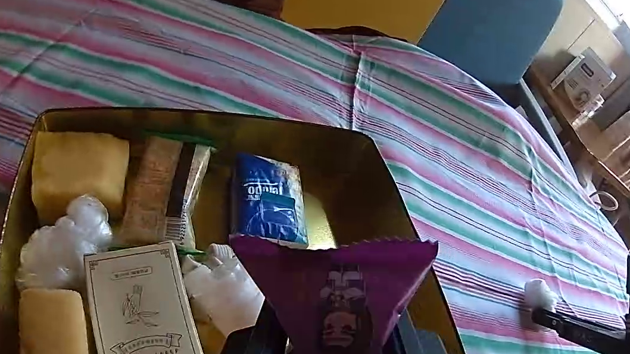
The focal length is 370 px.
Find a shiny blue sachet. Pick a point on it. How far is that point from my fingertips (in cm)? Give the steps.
Where the fingertips would meet: pixel (331, 297), depth ~ 13.1 cm
Shiny blue sachet: pixel (270, 198), depth ~ 25.5 cm
Ahead = object depth - fingertip depth = 25.5 - 13.1 = 12.4 cm
Right of the fingertips ~ -4.4 cm
Down from the fingertips ~ -3.8 cm
Distance = sqrt(ahead**2 + right**2 + down**2) = sqrt(12.4**2 + (-4.4)**2 + (-3.8)**2) = 13.7 cm
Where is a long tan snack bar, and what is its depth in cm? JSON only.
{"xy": [156, 174], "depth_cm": 22.4}
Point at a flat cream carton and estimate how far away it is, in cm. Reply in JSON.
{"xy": [142, 317], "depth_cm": 15.3}
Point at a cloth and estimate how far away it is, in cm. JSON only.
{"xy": [162, 37], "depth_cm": 35.2}
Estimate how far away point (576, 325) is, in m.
0.284
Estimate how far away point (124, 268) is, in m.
0.161
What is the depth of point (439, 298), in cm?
24.7
